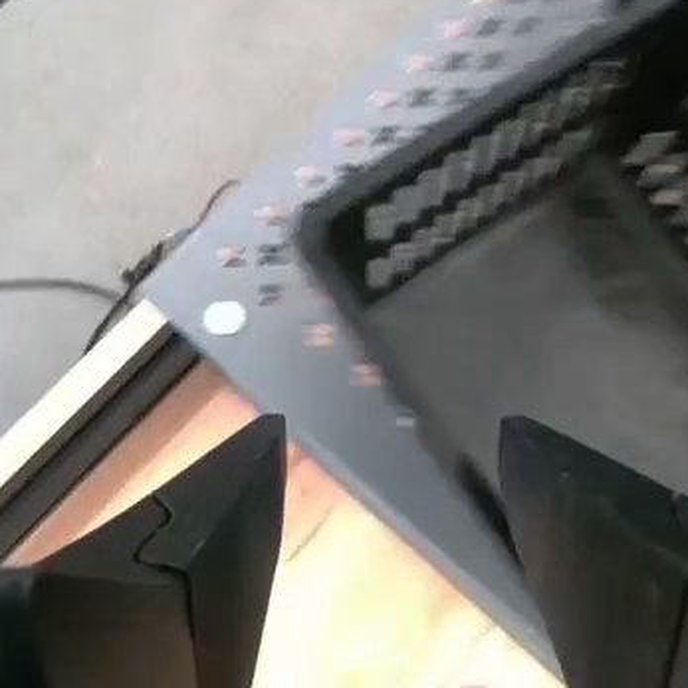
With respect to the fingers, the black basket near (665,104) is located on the right.
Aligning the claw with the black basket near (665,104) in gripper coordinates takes 6.8cm right and 5.6cm up.
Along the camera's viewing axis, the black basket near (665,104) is 15.3cm out.
